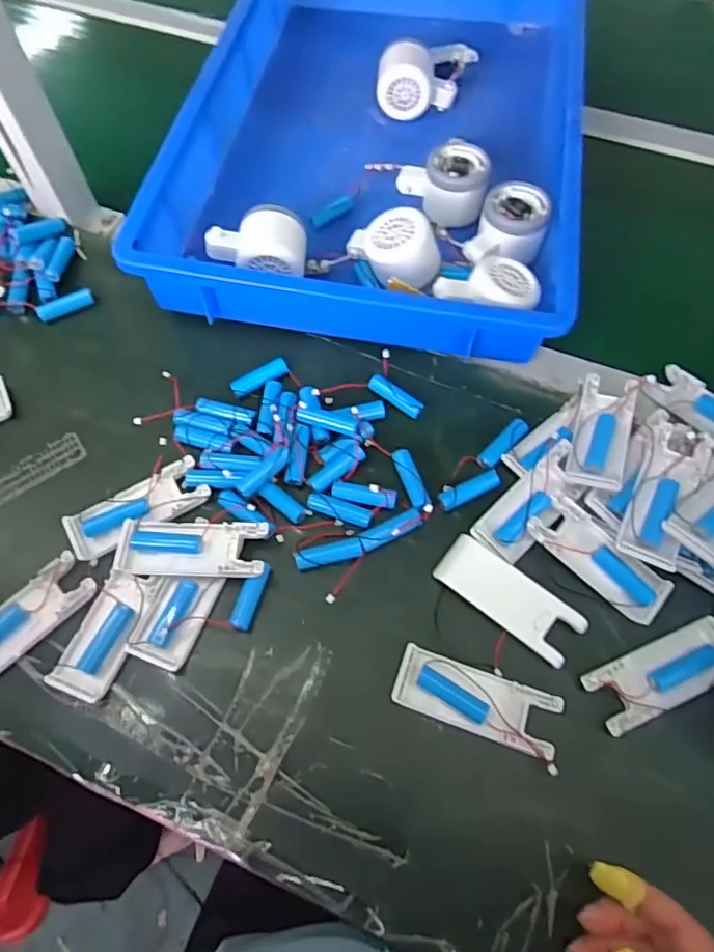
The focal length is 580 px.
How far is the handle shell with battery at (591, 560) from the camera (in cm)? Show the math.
Edge pixels: (533, 519), (654, 619)
Physical span ≈ 11.4 cm
Span in pixels = √((654 − 533)² + (619 − 519)²) = 157 px
Distance from the camera = focal length × physical span / span in pixels = 580 × 11.4 / 157 = 42.1 cm
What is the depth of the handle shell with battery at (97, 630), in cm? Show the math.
Edge pixels: (143, 579), (68, 695)
Physical span ≈ 9.8 cm
Span in pixels = √((143 − 68)² + (695 − 579)²) = 138 px
Distance from the camera = focal length × physical span / span in pixels = 580 × 9.8 / 138 = 41.2 cm
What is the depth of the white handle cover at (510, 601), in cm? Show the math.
Edge pixels: (456, 539), (582, 634)
Physical span ≈ 11.2 cm
Span in pixels = √((582 − 456)² + (634 − 539)²) = 158 px
Distance from the camera = focal length × physical span / span in pixels = 580 × 11.2 / 158 = 41.1 cm
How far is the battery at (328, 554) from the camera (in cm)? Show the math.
Edge pixels: (295, 563), (363, 546)
Physical span ≈ 5.3 cm
Span in pixels = √((363 − 295)² + (563 − 546)²) = 70 px
Distance from the camera = focal length × physical span / span in pixels = 580 × 5.3 / 70 = 43.9 cm
